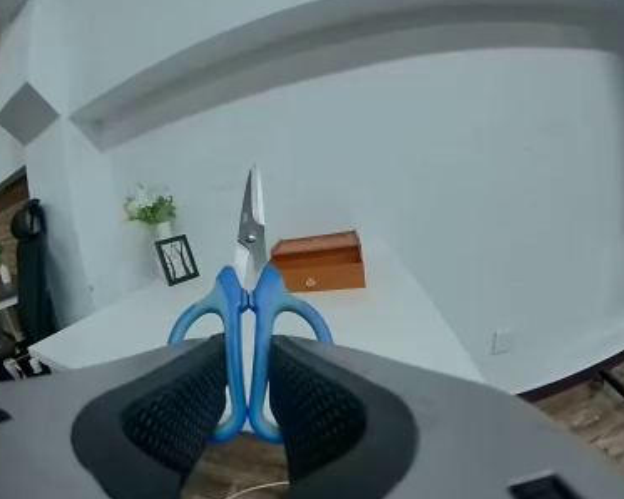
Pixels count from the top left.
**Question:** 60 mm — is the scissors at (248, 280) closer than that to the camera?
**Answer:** No.

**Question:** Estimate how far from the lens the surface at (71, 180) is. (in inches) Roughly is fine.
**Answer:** It's about 29 in away.

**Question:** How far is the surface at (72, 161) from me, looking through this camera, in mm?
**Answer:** 736 mm.

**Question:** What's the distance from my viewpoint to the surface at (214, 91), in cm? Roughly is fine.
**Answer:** Approximately 79 cm.

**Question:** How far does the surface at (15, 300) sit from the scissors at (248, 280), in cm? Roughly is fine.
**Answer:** ~182 cm

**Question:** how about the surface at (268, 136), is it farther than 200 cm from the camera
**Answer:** No.

